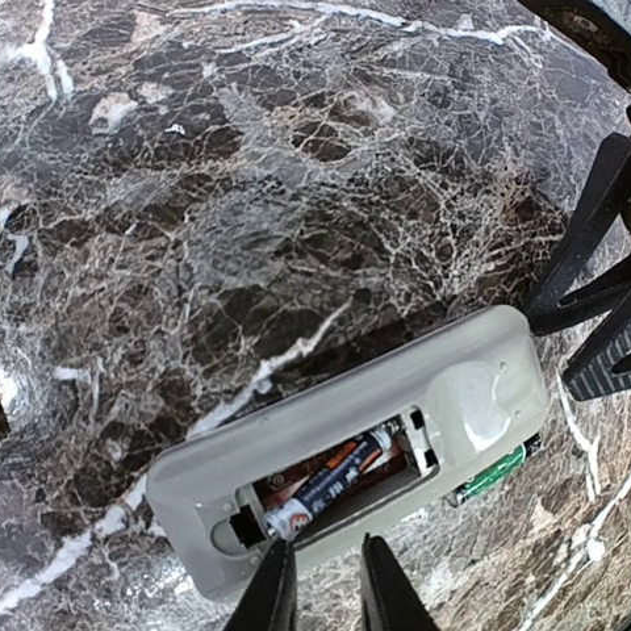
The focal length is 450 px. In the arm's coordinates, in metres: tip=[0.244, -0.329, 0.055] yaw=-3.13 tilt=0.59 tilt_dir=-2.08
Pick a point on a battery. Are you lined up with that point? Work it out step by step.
Battery: pixel (360, 452)
Going straight down, the gripper lands at: (329, 556)
Error right in the picture ≈ 0.016 m
Error up in the picture ≈ 0.020 m
Picture right, in the arm's axes = (cos(yaw), sin(yaw)) = (cos(-3.13), sin(-3.13)) = (-1.000, -0.012)
Picture up, in the arm's axes = (-sin(yaw), cos(yaw)) = (0.012, -1.000)
Move = error right · picture right + error up · picture up = 0.016 · (-1.000, -0.012) + 0.020 · (0.012, -1.000) = (-0.016, -0.020) m
Target = tip + move = (0.244, -0.329) + (-0.016, -0.020) = (0.228, -0.349) m
Length of the move = √((-0.016)² + (-0.020)²) = 0.026 m
Lined up (within 0.02 m)? 0.026 ≥ 0.02, so no
